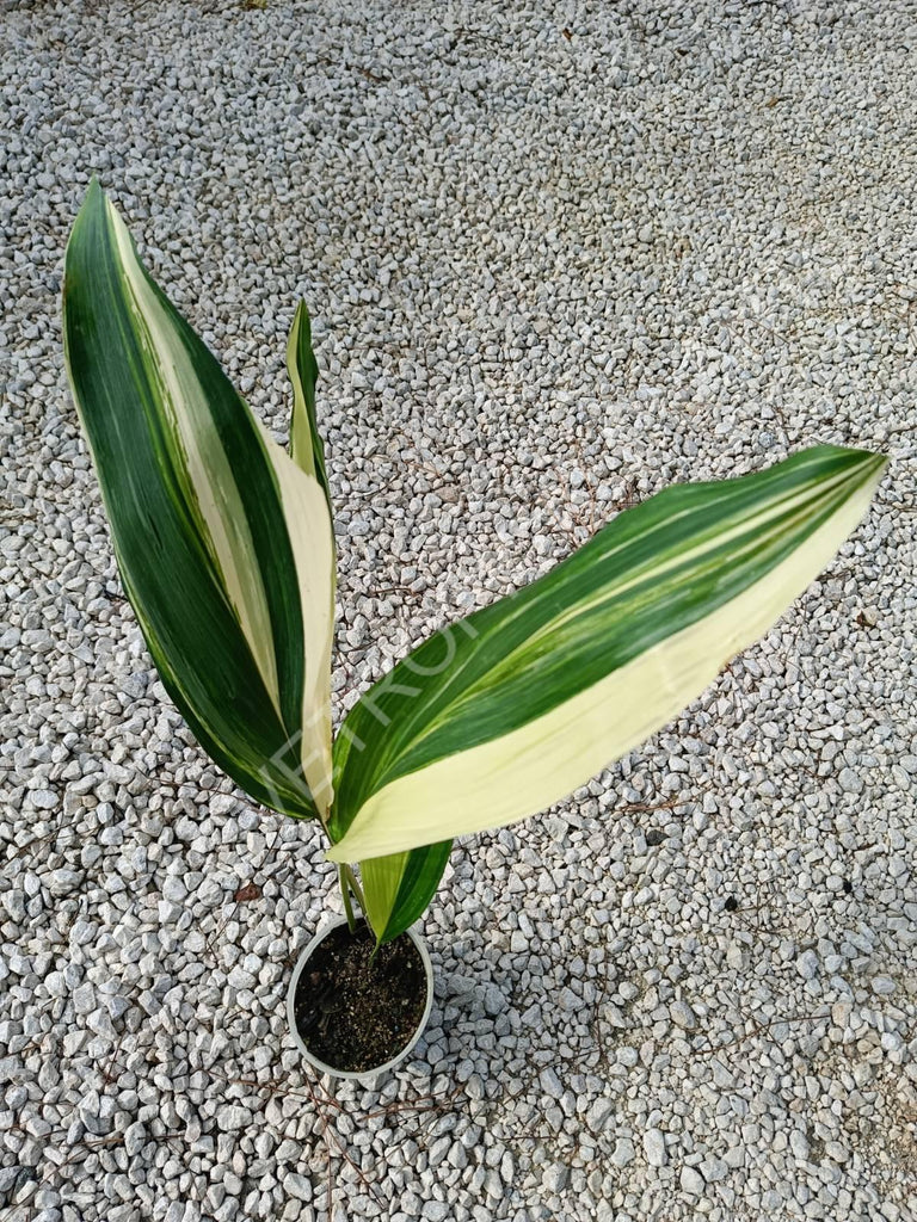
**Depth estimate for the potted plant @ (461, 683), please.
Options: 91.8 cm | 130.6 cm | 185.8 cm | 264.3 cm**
91.8 cm

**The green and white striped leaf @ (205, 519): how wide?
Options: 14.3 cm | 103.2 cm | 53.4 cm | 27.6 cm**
14.3 cm

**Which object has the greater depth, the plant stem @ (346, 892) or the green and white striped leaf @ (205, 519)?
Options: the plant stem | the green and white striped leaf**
the plant stem

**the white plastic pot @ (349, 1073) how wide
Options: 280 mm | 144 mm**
144 mm

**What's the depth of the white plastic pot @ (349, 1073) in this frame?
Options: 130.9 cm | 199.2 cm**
130.9 cm

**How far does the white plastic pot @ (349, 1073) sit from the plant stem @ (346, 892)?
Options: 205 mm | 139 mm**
205 mm

